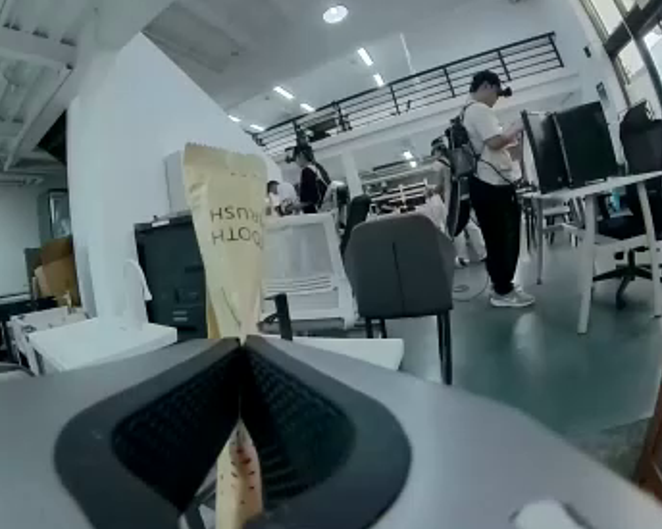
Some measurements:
**Relative to the camera, is the surface at [31, 341] farther off than the surface at [129, 283]? Yes or no?**
no

**Need the farther of the surface at [152, 295] and the surface at [27, 154] from the camera.**
the surface at [27, 154]

**Tell me whether the surface at [416, 156] is closer to the camera than the surface at [247, 147]. Yes or no?**
no

**What distance separates the surface at [501, 262] from the camera in feet? A rough figure will do.**
~7 feet

**I'd like to know the distance between the surface at [27, 154] and the surface at [247, 147]. [feet] A rough figure will do.**
~11 feet

